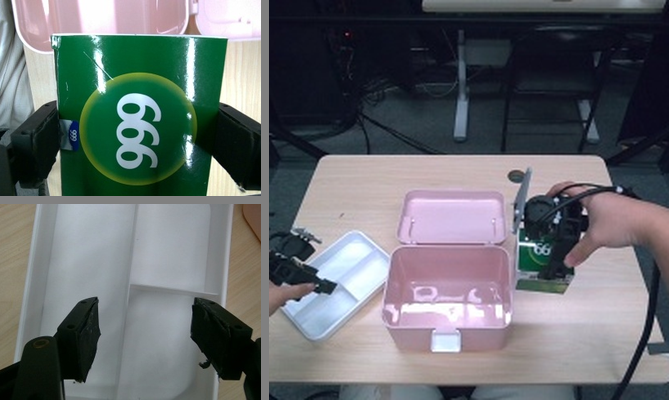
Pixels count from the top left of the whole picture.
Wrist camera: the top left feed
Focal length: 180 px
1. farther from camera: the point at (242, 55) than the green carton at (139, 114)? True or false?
true
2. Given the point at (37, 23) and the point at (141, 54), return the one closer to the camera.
point at (141, 54)
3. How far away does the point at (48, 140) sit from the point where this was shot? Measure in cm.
6.7
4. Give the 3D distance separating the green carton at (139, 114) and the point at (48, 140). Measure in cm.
3.7
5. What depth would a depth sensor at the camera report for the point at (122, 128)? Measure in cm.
6.9
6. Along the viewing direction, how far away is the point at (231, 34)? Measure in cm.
20.7
